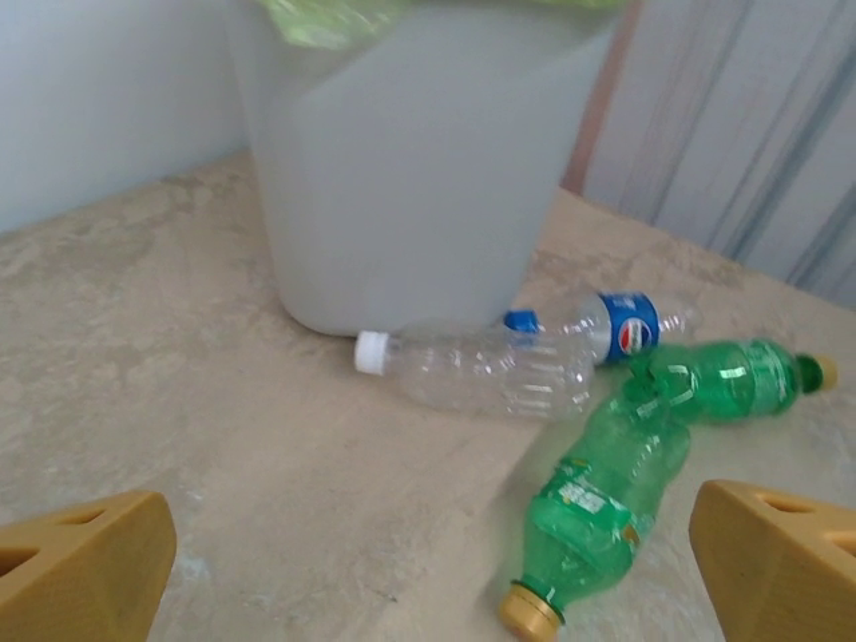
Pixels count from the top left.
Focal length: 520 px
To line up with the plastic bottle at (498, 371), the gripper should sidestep right.
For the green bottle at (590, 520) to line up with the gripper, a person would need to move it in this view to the left.
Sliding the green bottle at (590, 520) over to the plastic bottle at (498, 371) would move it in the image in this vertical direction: up.
